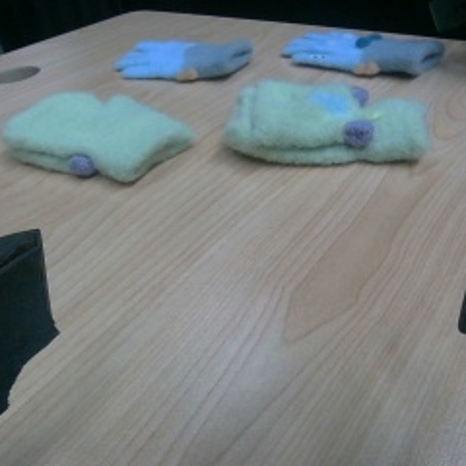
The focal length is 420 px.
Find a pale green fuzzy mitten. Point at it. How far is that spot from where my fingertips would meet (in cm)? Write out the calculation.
Where the fingertips would meet: pixel (251, 261), depth ≈ 11.4 cm
Pale green fuzzy mitten: pixel (80, 136), depth ≈ 25.4 cm
Forward = object depth − fingertip depth = 25.4 − 11.4 = 14.0 cm
Right of the fingertips ≈ -9.1 cm
Down from the fingertips ≈ -6.6 cm
Total distance = √(forward² + right² + down²) = √(14.0² + (-9.1)² + (-6.6)²) = 18.0 cm
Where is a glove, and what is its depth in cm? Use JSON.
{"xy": [177, 61], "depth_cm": 37.3}
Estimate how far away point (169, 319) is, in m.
0.164
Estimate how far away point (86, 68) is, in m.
0.415
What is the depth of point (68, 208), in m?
0.229
